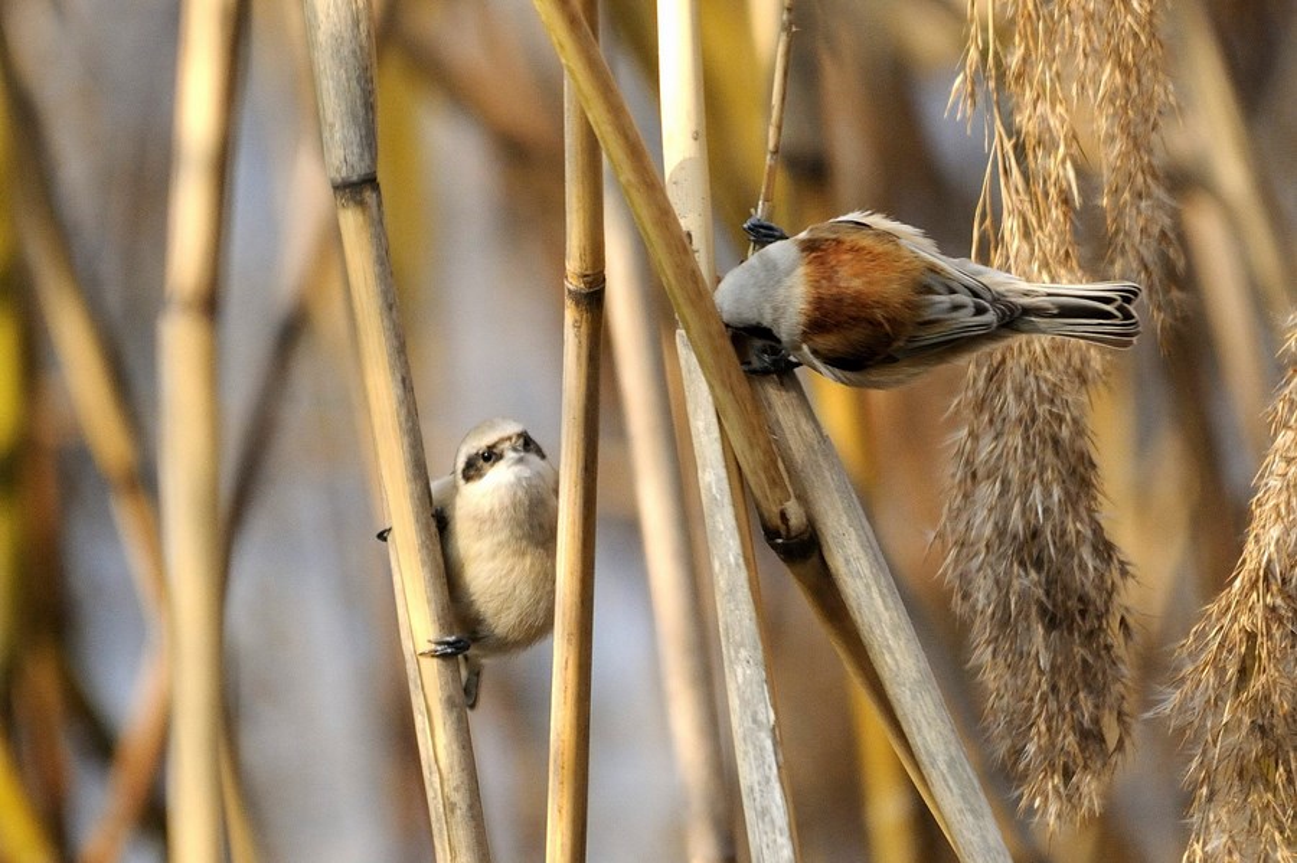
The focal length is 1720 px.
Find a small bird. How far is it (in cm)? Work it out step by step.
Position in the image: (897, 303)
Endpoints: (715, 294), (1136, 317)
Apparent span = sqrt((1136 - 715)**2 + (317 - 294)**2) = 422 px
Real span ~ 9.8 cm
Distance from the camera = focal length * real span / apparent span = 1720 * 9.8 / 422 = 39.9 cm
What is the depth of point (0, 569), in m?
0.568
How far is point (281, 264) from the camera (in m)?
0.585
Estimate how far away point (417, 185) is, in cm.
59.6
